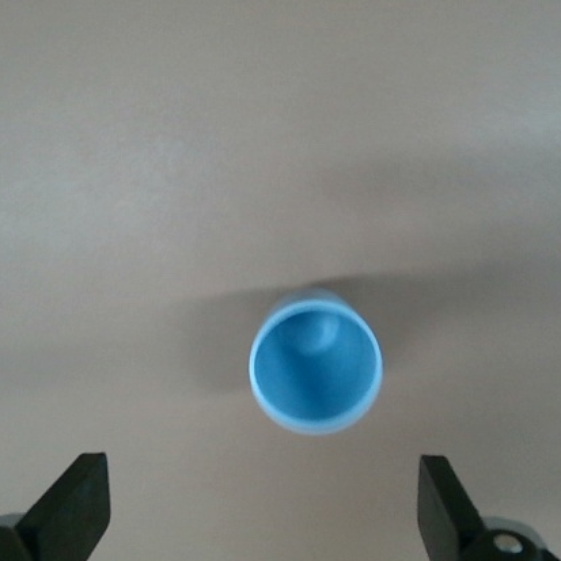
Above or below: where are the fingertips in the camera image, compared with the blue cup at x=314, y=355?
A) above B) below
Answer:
B
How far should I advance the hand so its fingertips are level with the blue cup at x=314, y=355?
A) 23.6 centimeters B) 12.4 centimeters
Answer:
A
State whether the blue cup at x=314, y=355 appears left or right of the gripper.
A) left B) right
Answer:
B
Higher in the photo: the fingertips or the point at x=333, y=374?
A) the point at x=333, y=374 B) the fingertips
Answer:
A
